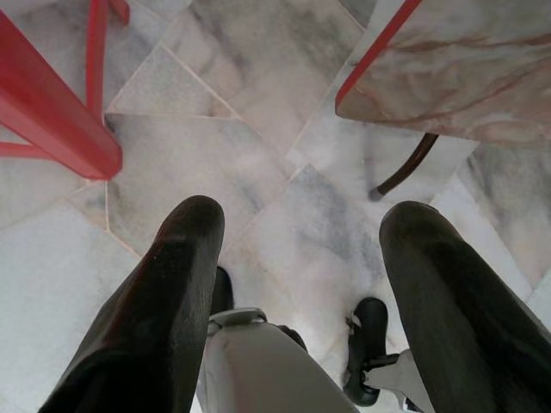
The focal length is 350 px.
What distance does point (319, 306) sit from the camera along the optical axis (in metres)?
0.670

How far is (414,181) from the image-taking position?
2.414 ft

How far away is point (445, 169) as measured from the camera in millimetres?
754

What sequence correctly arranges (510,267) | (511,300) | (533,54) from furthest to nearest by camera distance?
1. (510,267)
2. (533,54)
3. (511,300)

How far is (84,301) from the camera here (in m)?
0.598

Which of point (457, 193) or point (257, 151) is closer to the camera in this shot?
point (257, 151)

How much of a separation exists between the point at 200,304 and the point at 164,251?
1.4 centimetres

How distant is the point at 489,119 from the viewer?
1.383 ft

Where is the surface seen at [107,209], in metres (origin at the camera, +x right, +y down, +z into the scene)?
(-0.297, -0.001, 0.616)

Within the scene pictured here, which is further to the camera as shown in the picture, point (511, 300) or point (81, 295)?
point (81, 295)

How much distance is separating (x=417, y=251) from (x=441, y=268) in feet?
0.033

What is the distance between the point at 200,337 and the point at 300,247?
60.2 cm

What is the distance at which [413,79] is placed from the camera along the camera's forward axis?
34.8 centimetres

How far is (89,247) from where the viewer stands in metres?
0.606

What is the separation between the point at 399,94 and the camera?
0.378 metres

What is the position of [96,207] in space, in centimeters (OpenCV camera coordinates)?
(-31.4, -0.4, 61.4)

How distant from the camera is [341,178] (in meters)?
0.705

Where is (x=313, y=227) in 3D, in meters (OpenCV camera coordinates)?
(0.071, 0.035, 0.684)

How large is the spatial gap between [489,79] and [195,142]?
0.479m

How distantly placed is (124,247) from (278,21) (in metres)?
0.533

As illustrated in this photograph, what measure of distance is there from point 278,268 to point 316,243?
8.7 centimetres

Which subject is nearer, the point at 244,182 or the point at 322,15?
the point at 244,182

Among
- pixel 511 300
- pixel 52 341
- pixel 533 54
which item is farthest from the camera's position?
pixel 52 341
